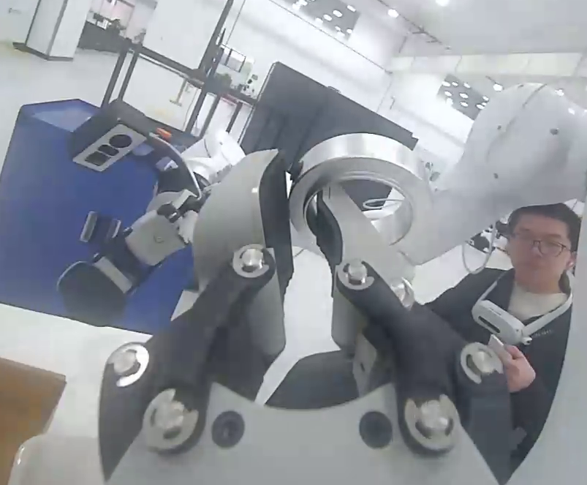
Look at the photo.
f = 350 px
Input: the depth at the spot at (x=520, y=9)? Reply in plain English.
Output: Approximately 444.9 centimeters.
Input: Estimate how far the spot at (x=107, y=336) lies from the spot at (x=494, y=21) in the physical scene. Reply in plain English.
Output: Best guess: 684.8 centimeters.
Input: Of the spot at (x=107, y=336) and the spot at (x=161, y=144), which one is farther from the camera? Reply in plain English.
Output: The spot at (x=107, y=336) is more distant.
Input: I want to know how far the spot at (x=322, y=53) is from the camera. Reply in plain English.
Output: Close to 648.0 centimeters.
